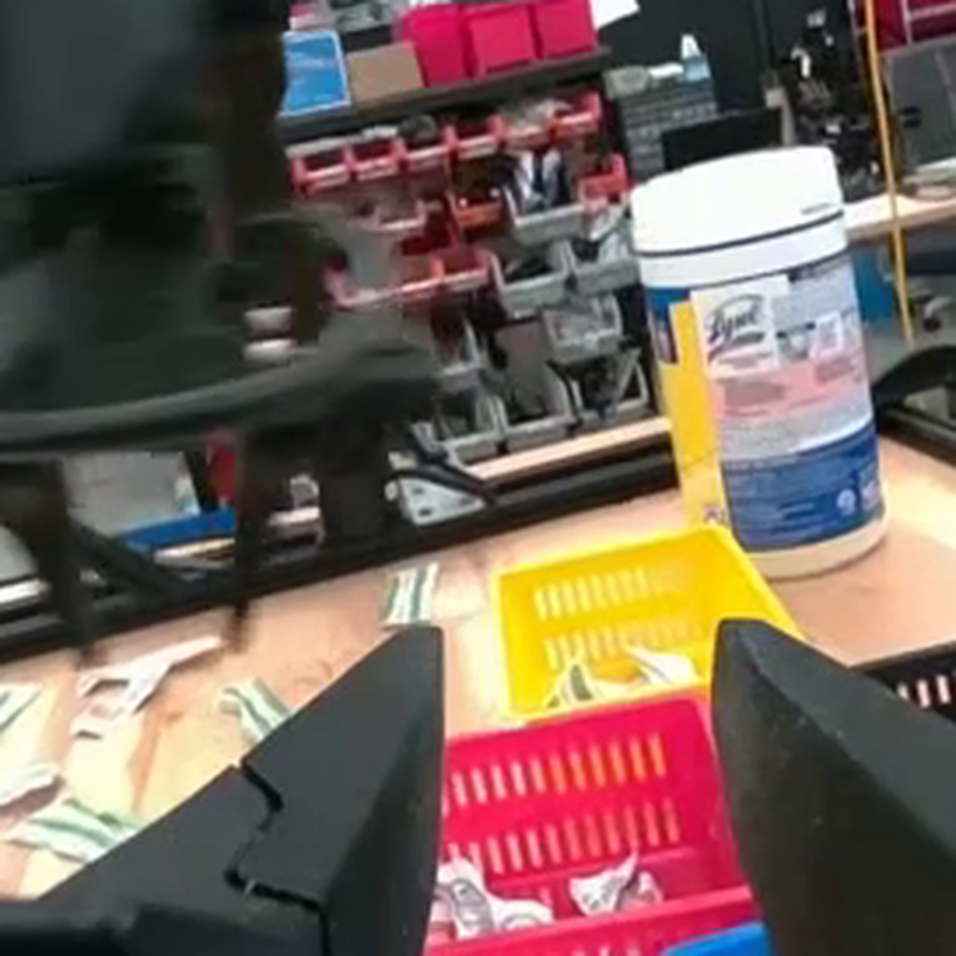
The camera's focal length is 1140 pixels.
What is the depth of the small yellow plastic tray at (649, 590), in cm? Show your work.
Real size ~ 12.0 cm
Opposite edges: (502, 648), (764, 585)
Apparent size = sqrt((764 - 502)**2 + (648 - 585)**2) = 269 px
Distance from the camera = focal length * real size / apparent size = 1140 * 12.0 / 269 = 50.9 cm
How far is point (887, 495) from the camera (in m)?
0.671
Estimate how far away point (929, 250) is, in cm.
276.4
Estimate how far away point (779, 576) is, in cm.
59.1
